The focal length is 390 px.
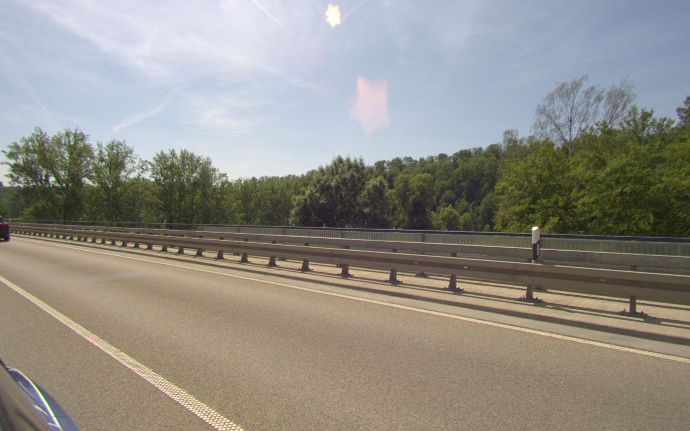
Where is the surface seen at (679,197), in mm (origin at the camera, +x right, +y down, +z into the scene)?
(17001, -895, 19384)

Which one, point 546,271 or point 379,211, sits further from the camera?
point 379,211

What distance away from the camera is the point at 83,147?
67168 millimetres

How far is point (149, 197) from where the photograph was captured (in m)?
79.0

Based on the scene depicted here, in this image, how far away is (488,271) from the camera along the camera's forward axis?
248 inches

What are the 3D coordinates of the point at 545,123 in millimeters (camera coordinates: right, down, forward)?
(19004, -8489, 36132)

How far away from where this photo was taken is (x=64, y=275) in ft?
32.7

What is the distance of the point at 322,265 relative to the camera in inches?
419

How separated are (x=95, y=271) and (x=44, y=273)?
1180 millimetres

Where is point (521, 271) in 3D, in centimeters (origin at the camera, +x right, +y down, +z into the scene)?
(277, 85, 603)

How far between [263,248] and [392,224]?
25844mm

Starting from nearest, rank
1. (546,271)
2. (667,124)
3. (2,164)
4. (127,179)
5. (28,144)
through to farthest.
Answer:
1. (546,271)
2. (667,124)
3. (2,164)
4. (28,144)
5. (127,179)

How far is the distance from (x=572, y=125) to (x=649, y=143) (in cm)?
1463

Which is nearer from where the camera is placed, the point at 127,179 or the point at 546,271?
the point at 546,271

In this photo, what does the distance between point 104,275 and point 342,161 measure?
96.2 feet

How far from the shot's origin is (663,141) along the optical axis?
19.8 meters

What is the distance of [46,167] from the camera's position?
63.3 m

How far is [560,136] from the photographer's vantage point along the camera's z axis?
113 ft

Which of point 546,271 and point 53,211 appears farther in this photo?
point 53,211

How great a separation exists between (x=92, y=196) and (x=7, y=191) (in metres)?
12.5

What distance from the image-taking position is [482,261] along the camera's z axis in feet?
20.8

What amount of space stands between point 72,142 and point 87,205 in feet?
38.3

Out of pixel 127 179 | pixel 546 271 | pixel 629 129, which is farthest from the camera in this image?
pixel 127 179
